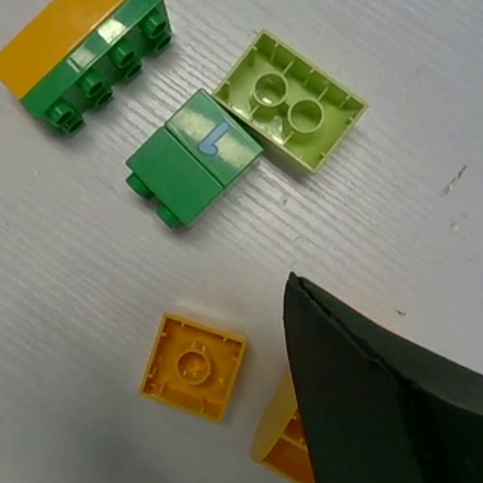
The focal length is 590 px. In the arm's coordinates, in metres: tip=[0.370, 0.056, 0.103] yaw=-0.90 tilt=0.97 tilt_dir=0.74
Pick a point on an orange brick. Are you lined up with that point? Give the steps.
Orange brick: pixel (193, 366)
Going straight down, the gripper lands at: (163, 284)
Gap right in the picture: about 0.013 m
Gap up in the picture: about -0.031 m
Picture right, in the arm's axes = (cos(yaw), sin(yaw)) = (cos(-0.90), sin(-0.90)) = (0.622, -0.783)
Picture up, in the arm's axes = (-sin(yaw), cos(yaw)) = (0.783, 0.622)
Move = gap right * picture right + gap up * picture up = 0.013 * (0.622, -0.783) + (-0.031) * (0.783, 0.622) = (-0.016, -0.029) m
Target = tip + move = (0.370, 0.056) + (-0.016, -0.029) = (0.354, 0.027) m
Length of the move = sqrt((-0.016)^2 + (-0.029)^2) = 0.033 m
Lined up (within 0.02 m)? 0.033 >= 0.02, so no
